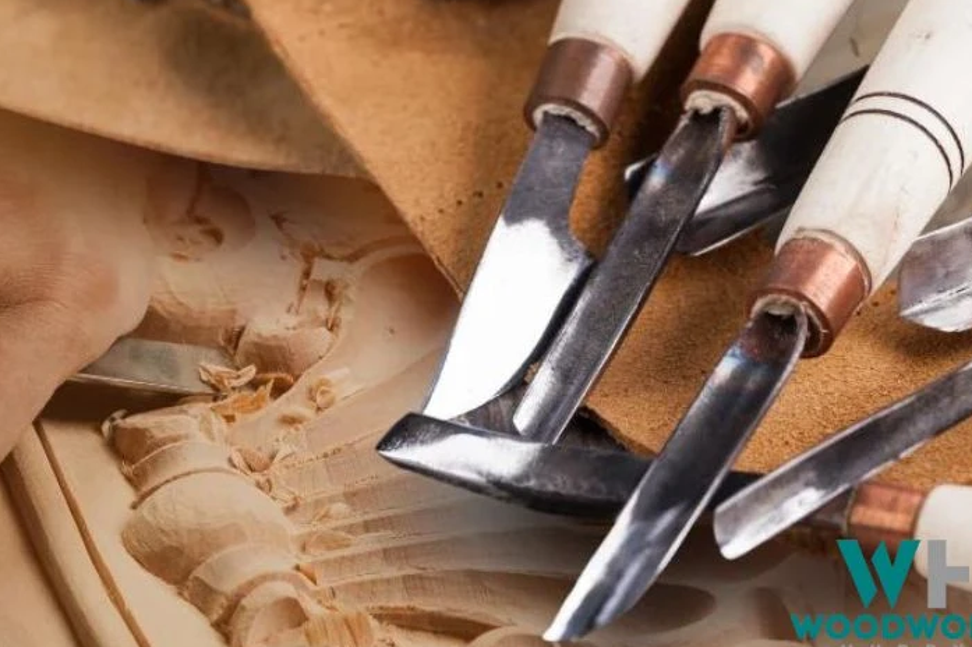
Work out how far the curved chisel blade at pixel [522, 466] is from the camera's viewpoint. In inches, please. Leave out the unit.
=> 21.4
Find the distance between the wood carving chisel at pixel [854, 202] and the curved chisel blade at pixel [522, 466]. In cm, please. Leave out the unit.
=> 8.7
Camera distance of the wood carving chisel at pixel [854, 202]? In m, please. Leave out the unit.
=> 0.556
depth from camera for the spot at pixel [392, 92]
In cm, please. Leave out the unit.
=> 65.2
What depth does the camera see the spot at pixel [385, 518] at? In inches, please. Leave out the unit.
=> 22.3
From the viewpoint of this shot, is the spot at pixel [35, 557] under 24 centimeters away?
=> no
